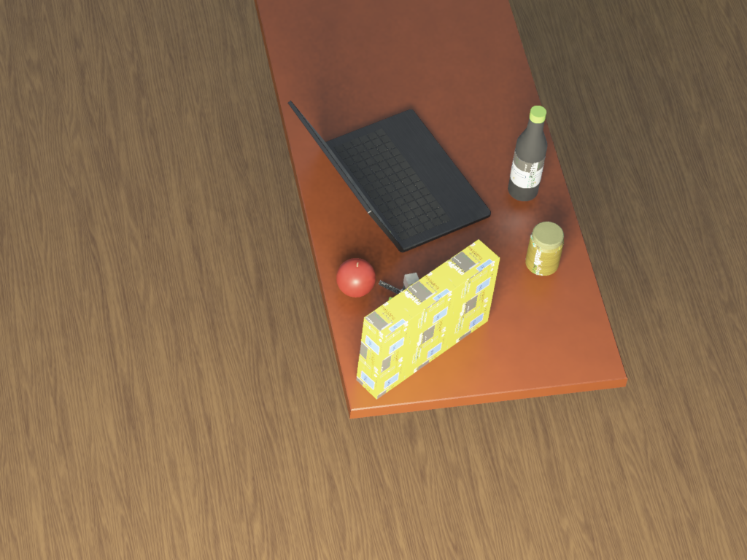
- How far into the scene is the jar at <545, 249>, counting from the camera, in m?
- About 4.67 m
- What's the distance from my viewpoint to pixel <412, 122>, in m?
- About 4.94 m
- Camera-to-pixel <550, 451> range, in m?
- About 5.39 m
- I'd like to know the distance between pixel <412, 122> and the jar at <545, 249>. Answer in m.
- About 0.44 m
